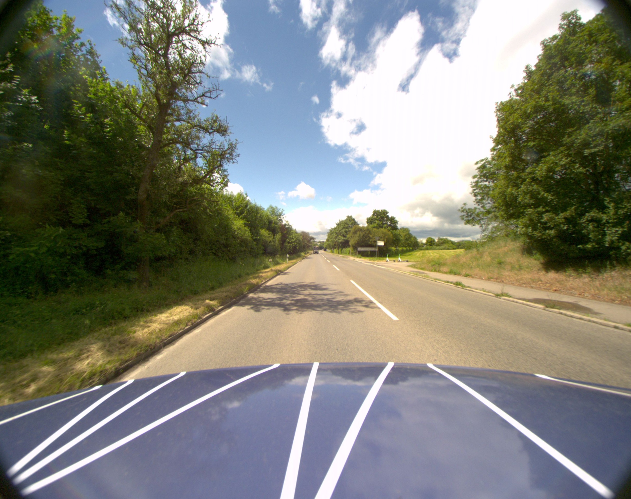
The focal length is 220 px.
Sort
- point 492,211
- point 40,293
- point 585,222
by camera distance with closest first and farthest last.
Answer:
1. point 40,293
2. point 585,222
3. point 492,211

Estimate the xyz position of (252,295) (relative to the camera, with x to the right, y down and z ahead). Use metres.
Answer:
(-2.51, 1.68, 8.63)

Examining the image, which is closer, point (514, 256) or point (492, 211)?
point (514, 256)

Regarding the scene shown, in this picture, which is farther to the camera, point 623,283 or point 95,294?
point 623,283

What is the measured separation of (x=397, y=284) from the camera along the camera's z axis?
34.7 ft

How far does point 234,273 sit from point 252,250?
29.3 feet

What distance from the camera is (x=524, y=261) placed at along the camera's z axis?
1114 centimetres

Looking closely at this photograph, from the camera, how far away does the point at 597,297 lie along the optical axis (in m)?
6.72

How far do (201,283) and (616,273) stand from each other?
50.8 ft

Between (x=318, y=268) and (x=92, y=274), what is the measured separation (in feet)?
48.1

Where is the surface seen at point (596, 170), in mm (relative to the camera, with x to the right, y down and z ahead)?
(11454, -3316, 9066)

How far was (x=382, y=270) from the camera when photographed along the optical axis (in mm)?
17846

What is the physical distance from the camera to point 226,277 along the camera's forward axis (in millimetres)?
11873

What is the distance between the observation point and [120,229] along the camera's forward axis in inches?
257

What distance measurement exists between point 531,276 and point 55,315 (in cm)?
1614

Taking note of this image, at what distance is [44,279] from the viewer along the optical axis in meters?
5.53

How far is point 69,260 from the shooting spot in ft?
20.3

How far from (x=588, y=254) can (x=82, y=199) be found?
16494 millimetres

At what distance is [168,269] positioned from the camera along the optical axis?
9.83m

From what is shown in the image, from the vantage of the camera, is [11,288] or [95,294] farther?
[95,294]

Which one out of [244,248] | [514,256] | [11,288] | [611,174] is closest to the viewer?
[11,288]

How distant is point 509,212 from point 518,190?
5.43 feet

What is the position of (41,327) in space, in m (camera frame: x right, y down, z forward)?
(-5.77, 1.58, 4.64)
